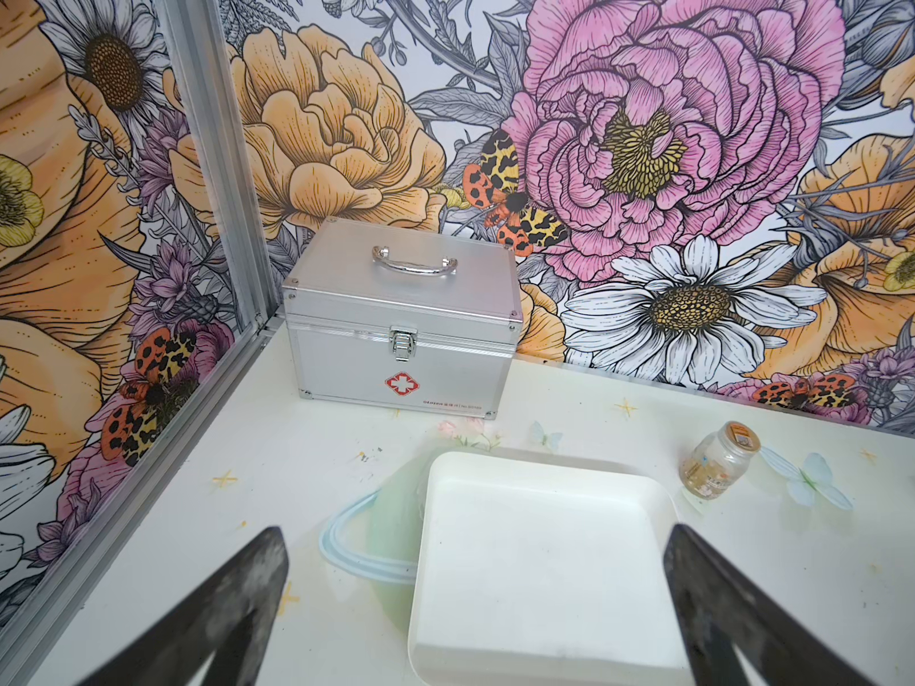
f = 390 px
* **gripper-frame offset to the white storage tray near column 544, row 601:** 6.0 centimeters to the right; 29.5 centimeters down; 15.8 centimeters forward
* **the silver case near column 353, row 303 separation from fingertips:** 34.2 centimeters
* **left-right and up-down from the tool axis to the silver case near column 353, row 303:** 13.3 centimeters to the left; 6.8 centimeters down
